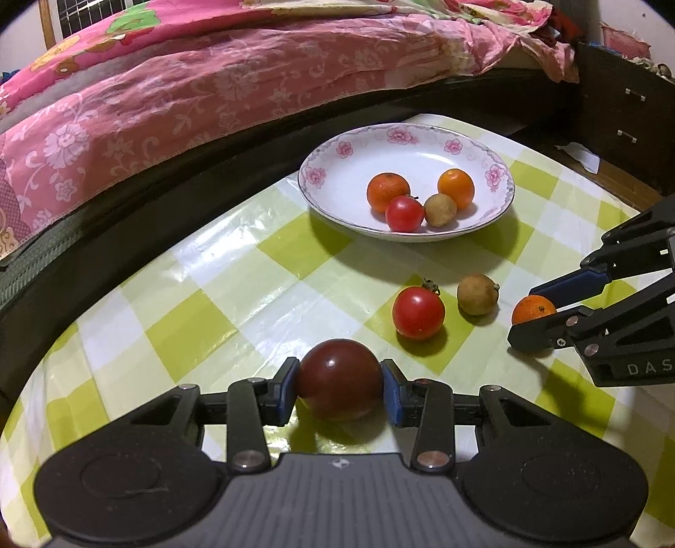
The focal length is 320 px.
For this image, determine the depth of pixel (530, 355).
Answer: 16.6cm
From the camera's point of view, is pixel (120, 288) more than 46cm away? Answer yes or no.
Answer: No
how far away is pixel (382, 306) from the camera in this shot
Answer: 20.4cm
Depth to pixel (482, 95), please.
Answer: 46.9cm
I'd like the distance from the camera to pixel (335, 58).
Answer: 27.7cm
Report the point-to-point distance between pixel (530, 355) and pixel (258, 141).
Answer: 29.1cm
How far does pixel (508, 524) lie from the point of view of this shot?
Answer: 3.7cm
